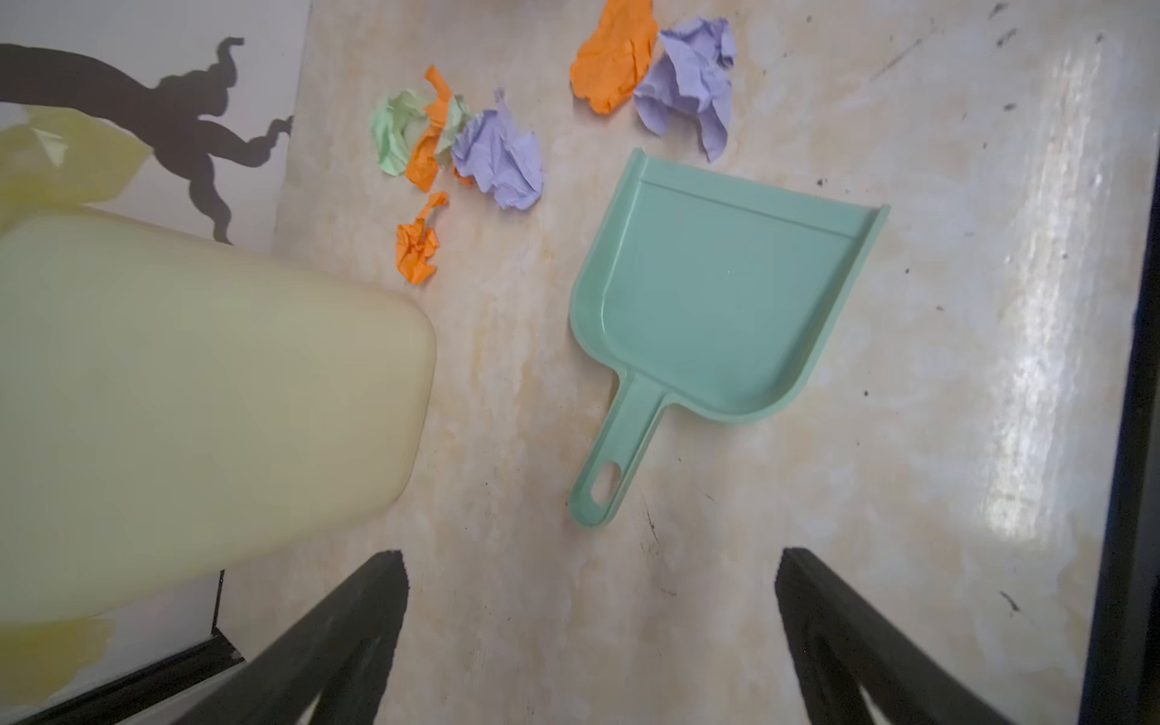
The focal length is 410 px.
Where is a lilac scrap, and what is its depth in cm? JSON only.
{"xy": [686, 84], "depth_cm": 22.3}
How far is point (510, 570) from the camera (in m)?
0.297
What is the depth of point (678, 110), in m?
0.264
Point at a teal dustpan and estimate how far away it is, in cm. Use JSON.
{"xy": [722, 265], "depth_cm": 24.2}
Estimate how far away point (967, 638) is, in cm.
18.0
